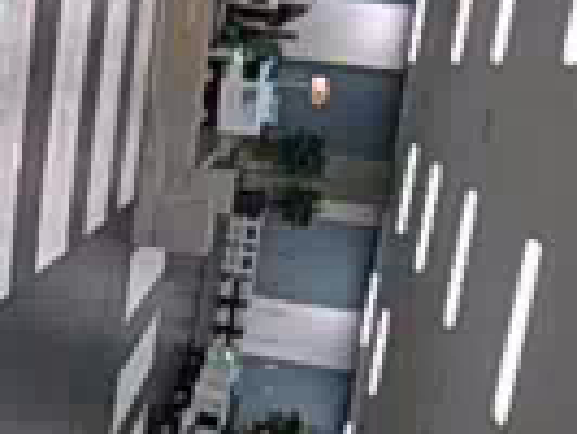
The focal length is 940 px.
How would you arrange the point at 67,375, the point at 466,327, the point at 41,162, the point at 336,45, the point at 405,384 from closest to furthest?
the point at 41,162
the point at 67,375
the point at 466,327
the point at 405,384
the point at 336,45

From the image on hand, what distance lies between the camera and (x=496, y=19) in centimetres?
891.0

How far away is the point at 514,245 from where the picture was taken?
715.6 cm

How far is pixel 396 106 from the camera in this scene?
13.831 m

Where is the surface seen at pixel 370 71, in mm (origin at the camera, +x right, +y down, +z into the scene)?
(1086, -2051, 13830)

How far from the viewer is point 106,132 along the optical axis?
519.9 centimetres

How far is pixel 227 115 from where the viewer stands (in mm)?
9197

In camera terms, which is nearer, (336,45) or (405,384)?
(405,384)

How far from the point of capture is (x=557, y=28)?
6860 mm

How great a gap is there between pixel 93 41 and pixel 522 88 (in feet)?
13.253

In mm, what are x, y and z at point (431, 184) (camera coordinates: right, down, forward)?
(1528, -362, 11100)

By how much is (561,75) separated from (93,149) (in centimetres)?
326.3

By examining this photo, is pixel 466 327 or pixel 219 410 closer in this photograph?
pixel 466 327

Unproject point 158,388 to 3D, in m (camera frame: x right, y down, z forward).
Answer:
(-1.380, 1.809, 9.855)

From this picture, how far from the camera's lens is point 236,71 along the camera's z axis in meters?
9.107

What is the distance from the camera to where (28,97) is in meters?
3.617

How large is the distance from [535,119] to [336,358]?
7.564 metres

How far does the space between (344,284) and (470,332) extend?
6.074 metres

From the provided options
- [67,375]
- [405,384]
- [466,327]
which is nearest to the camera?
[67,375]

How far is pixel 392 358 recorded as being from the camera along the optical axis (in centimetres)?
1171.6

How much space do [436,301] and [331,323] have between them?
4492 mm

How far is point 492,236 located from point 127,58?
359.8 cm
